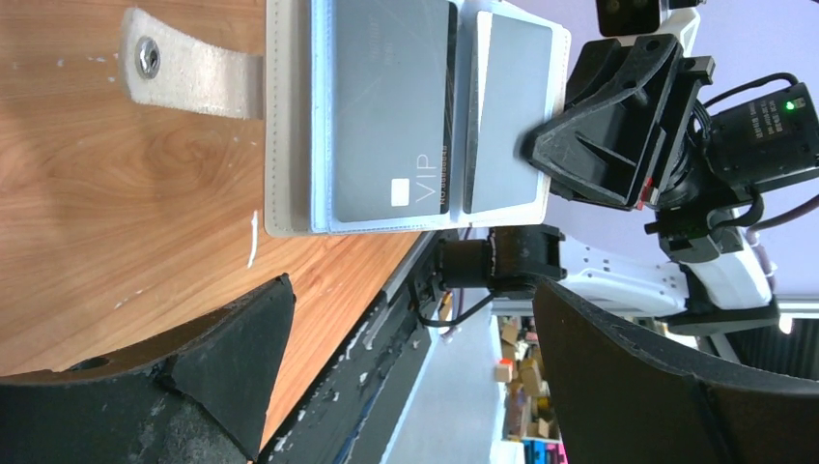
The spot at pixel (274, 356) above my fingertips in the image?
No.

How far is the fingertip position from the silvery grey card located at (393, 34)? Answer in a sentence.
The silvery grey card located at (393, 34) sits 88 millimetres from the gripper's fingertips.

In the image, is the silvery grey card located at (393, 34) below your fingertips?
No.

